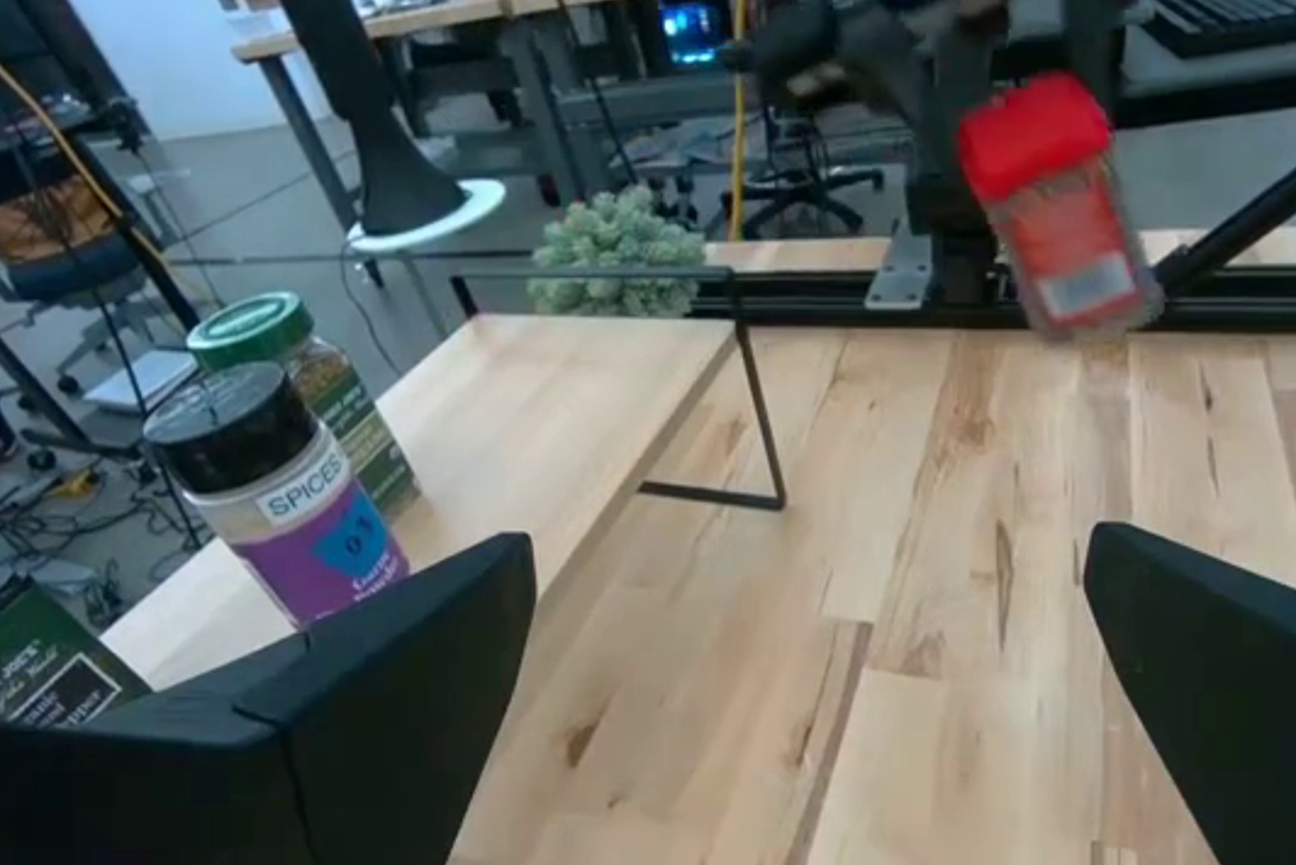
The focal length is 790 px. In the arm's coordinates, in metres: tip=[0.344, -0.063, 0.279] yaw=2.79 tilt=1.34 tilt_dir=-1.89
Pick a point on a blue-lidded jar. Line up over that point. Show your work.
Blue-lidded jar: pixel (276, 488)
Going straight down, the gripper lands: below the image
Error right in the image: about -0.169 m
Error up in the image: about 0.119 m
Image right, in the arm's axes = (cos(yaw), sin(yaw)) = (cos(2.79), sin(2.79)) = (-0.939, 0.344)
Image up, in the arm's axes = (-sin(yaw), cos(yaw)) = (-0.344, -0.939)
Move = error right * image right + error up * image up = -0.169 * (-0.939, 0.344) + 0.119 * (-0.344, -0.939) = (0.118, -0.170) m
Goal = tip + move = (0.344, -0.063) + (0.118, -0.170) = (0.462, -0.233) m
Distance to move = sqrt(0.118^2 + (-0.170)^2) = 0.207 m
Lined up before the move (within 0.02 m)? 0.207 >= 0.02, so no
